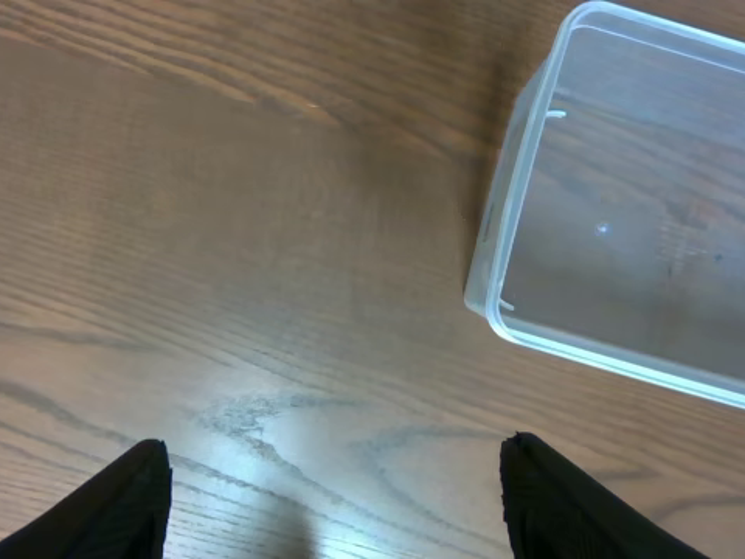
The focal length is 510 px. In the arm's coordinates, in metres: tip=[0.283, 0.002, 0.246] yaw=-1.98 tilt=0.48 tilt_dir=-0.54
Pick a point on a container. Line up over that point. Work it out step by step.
Container: pixel (660, 269)
Going straight down, the gripper lands at: (329, 337)
Error right in the image: about 0.238 m
Error up in the image: about 0.050 m
Image right, in the arm's axes = (cos(yaw), sin(yaw)) = (cos(-1.98), sin(-1.98)) = (-0.398, -0.917)
Image up, in the arm's axes = (-sin(yaw), cos(yaw)) = (0.917, -0.398)
Move = error right * image right + error up * image up = 0.238 * (-0.398, -0.917) + 0.050 * (0.917, -0.398) = (-0.049, -0.238) m
Target = tip + move = (0.283, 0.002) + (-0.049, -0.238) = (0.234, -0.236) m
Distance to move = sqrt((-0.049)^2 + (-0.238)^2) = 0.243 m
Lined up to begin with (within 0.02 m)? 0.243 >= 0.02, so no
